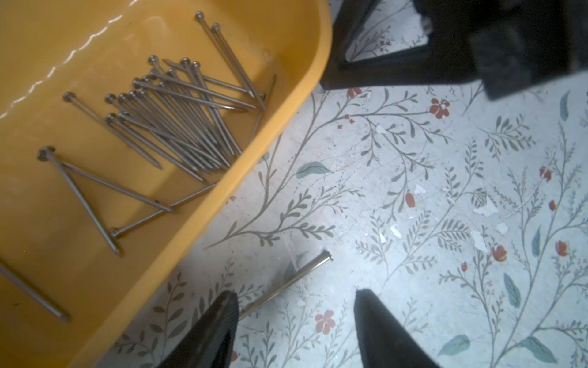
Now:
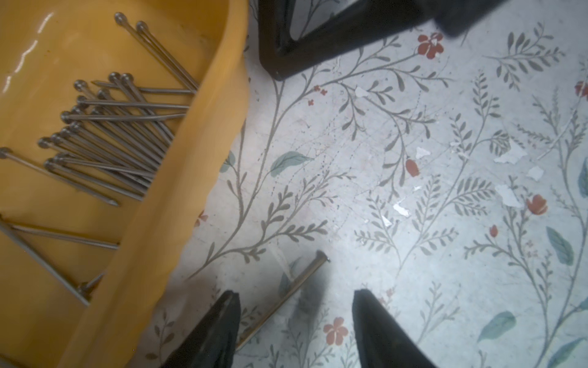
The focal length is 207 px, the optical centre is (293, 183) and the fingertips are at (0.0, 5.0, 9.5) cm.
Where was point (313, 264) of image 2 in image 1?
[317, 259]
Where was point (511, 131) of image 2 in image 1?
[489, 190]
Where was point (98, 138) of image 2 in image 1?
[157, 106]
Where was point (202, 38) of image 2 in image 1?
[264, 51]
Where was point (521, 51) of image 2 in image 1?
[504, 132]
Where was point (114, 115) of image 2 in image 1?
[176, 92]
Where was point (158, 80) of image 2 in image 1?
[219, 74]
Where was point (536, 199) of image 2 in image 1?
[499, 249]
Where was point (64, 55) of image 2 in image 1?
[141, 30]
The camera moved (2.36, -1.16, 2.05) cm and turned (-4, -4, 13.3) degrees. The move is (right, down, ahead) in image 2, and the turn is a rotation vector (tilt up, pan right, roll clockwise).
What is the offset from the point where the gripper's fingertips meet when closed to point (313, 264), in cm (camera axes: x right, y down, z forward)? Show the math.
Match in image 1: (317, 259)
Lens distortion: small
Without the rotation = (317, 259) rotated by (4, 4, -13.3) degrees = (346, 235)
Disparity in x = 346 - 313 = 33 px
Pixels from centre = 346 - 293 = 53 px
Depth = (focal length * move right - pixels from centre * move ahead) / disparity = (207 * 2.36 - 53 * 2.05) / 33 = (488.52 - 108.65) / 33 = 379.87 / 33 = 11.5 cm
Right of the camera ~ 1.1 cm
Down from the camera ~ 4.2 cm
Offset = (right, down, depth) - fingertips = (1.1, 4.2, 11.5) - (0.0, 5.0, 9.5) = (1.1, -0.8, 2.0) cm
Between the fingers? no
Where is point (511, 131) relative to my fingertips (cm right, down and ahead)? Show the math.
Match in image 1: (489, 190)
Lens distortion: small
Without the rotation = (489, 190) rotated by (4, 4, -13.3) degrees = (514, 125)
Disparity in y = 125 - 131 = -6 px, too small to triangulate
Depth ~ 13.1 cm
Right of the camera ~ 13.9 cm
Down from the camera ~ -3.1 cm
Offset = (right, down, depth) - fingertips = (13.9, -3.1, 13.1) - (0.0, 5.0, 9.5) = (13.9, -8.1, 3.6) cm
Between the fingers? no
